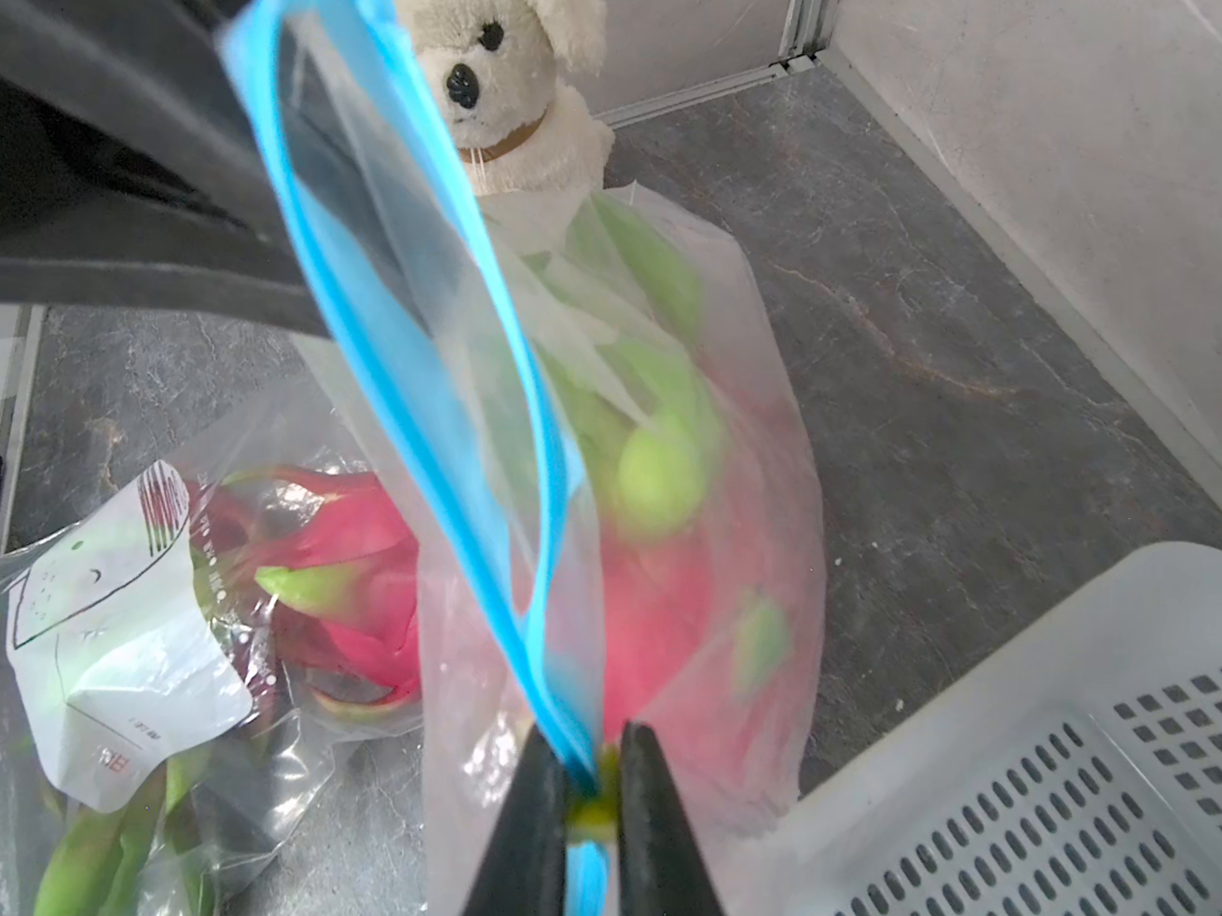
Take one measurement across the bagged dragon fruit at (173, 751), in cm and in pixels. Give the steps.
Actual size ≈ 17.4 cm
Endpoints: (53, 536), (247, 883)
Size in the image = sqrt((247 - 53)^2 + (883 - 536)^2) = 398 px
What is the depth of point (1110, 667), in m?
0.283
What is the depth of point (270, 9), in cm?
5.7
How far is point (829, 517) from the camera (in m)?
0.371
